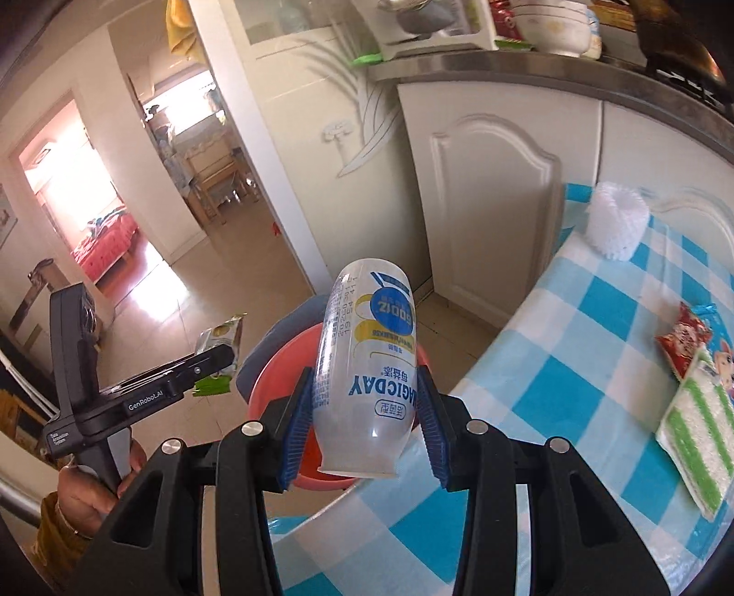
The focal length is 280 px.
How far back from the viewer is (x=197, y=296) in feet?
5.00

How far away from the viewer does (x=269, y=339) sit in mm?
423

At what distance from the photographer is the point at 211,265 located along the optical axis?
67.96 inches

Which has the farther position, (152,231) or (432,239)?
(152,231)

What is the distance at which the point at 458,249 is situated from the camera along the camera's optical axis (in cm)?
67.6

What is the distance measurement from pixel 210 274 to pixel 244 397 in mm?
1543

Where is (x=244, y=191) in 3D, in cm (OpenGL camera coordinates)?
(-119.5, 107.2, -237.8)

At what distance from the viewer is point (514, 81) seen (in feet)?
0.93

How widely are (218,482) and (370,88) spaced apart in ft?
2.26

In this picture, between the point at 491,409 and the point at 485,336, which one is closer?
the point at 491,409

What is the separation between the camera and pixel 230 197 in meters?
2.38

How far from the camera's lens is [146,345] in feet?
4.49

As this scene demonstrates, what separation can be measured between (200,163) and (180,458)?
7.956ft

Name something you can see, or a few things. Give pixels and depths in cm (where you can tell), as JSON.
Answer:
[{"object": "bucket", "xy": [275, 361], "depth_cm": 34.4}, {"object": "blue-checked cloth", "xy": [573, 366], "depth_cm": 16.7}, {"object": "white plastic bottle", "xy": [367, 366], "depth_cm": 10.0}, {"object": "green-striped sponge cloth", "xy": [697, 431]}, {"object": "red snack packet", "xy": [683, 339]}, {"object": "white foam net", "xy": [615, 220]}]

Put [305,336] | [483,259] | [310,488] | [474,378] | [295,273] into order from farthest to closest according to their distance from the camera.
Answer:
[295,273] > [483,259] > [305,336] > [310,488] > [474,378]

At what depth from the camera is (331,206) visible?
0.62 metres

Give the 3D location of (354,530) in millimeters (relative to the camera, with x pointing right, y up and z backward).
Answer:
(-9, -144, -136)

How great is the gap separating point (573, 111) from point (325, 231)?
0.57m
